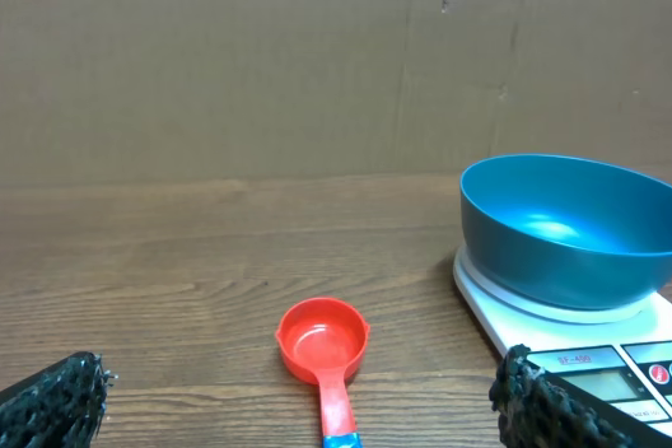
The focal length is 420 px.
How far to the side of the end effector does the bowl at (586, 236) lie (cm)? Positive means left. -25.7
how far to the scale at (610, 363) from the fingertips
Use cm. 28.4
Determine if the scoop at (323, 343) is positioned left of the end effector. No
What is the depth gap between the gripper fingertips and the bowl at (586, 236), along the approach direction only (cm)? 26.5
